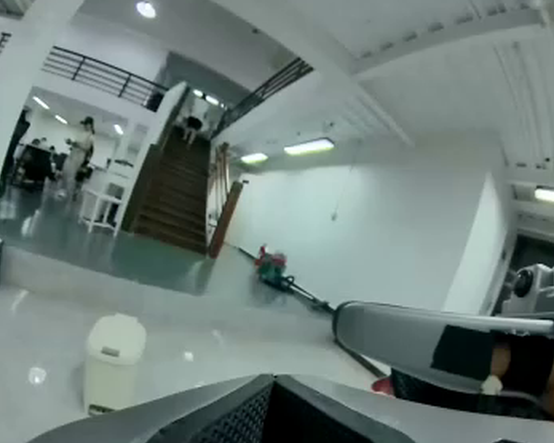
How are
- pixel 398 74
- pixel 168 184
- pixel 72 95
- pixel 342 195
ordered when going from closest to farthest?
pixel 398 74 → pixel 342 195 → pixel 168 184 → pixel 72 95

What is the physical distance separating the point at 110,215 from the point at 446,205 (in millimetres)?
4298

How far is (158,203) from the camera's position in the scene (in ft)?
12.969

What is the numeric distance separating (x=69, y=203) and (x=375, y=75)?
181.79 inches

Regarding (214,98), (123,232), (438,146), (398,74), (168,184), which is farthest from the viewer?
(214,98)

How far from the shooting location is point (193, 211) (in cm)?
438.0

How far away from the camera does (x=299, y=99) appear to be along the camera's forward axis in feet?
10.610

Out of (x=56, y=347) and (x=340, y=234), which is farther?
(x=340, y=234)

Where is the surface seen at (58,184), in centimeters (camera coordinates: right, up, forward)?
(-426.2, 87.1, 377.4)

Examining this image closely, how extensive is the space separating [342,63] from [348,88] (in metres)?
0.302

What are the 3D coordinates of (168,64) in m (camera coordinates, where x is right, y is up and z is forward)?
(-3.500, 5.311, 7.070)

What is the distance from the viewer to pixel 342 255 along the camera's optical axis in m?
3.211

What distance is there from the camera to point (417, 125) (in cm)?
268.9

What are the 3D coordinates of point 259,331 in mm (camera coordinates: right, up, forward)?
(-166, -1064, 2169)

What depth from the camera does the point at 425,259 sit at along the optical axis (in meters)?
2.251

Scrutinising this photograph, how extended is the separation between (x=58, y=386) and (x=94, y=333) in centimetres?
42.4

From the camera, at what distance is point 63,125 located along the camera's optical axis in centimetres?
600.5

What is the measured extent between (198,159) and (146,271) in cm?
481.7

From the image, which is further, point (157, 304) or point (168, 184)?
point (168, 184)

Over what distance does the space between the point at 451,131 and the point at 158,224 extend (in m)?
4.215

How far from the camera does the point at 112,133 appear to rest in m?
7.135

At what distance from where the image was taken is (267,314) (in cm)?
219.8

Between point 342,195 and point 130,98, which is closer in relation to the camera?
point 342,195
